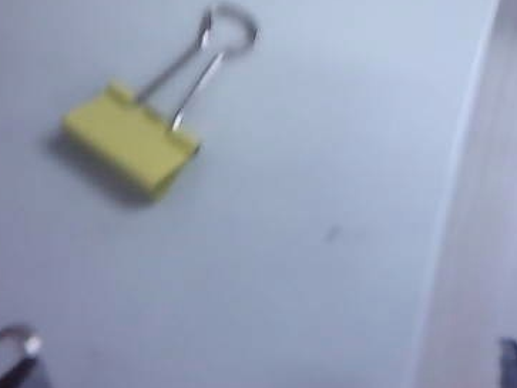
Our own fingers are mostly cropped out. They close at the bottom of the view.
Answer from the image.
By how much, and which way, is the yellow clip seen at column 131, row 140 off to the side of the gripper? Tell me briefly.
Best guess: 3 centimetres to the left.
